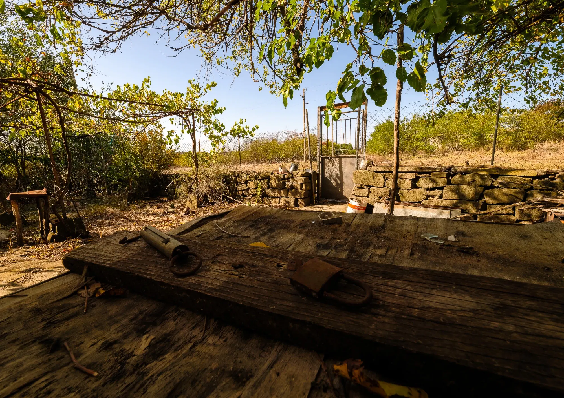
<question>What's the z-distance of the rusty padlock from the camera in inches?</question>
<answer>13.7 inches</answer>
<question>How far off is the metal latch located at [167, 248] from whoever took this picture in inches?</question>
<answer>16.9 inches</answer>
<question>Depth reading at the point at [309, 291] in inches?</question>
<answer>13.8 inches</answer>
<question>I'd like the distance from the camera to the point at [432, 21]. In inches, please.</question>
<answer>18.6 inches</answer>
